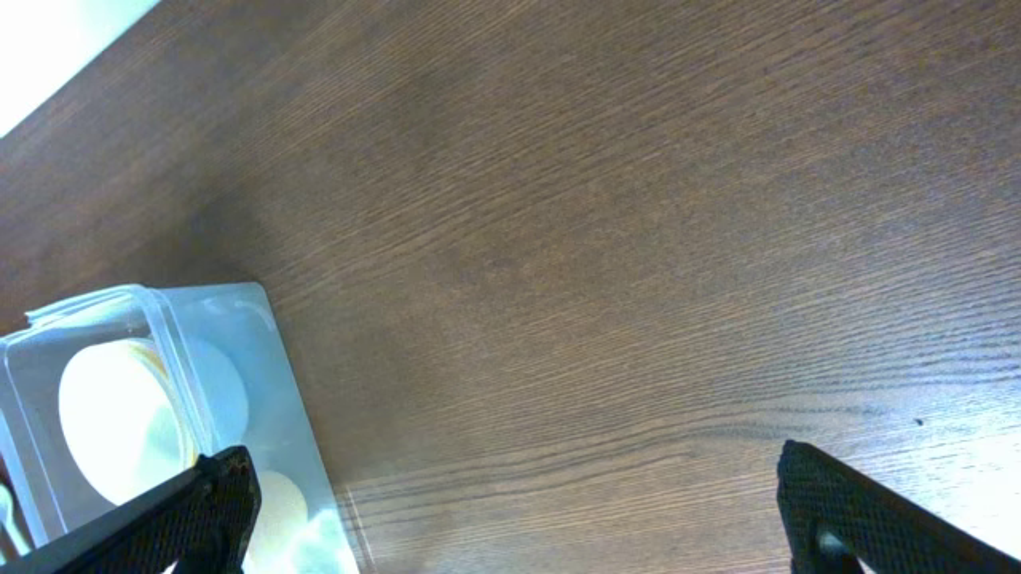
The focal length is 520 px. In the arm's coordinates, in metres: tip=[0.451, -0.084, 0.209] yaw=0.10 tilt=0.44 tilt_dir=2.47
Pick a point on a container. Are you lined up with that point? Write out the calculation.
Container: pixel (208, 326)
Spot straight below the gripper: (627, 301)
Error right in the image ≈ -0.257 m
Error up in the image ≈ -0.023 m
Image right, in the arm's axes = (cos(yaw), sin(yaw)) = (cos(0.10), sin(0.10)) = (0.995, 0.100)
Image up, in the arm's axes = (-sin(yaw), cos(yaw)) = (-0.100, 0.995)
Move = error right * image right + error up * image up = -0.257 * (0.995, 0.100) + (-0.023) * (-0.100, 0.995) = (-0.253, -0.049) m
New position = tip + move = (0.451, -0.084) + (-0.253, -0.049) = (0.198, -0.133) m
Distance to move = sqrt((-0.253)^2 + (-0.049)^2) = 0.258 m
Lined up (within 0.02 m)? 0.258 >= 0.02, so no
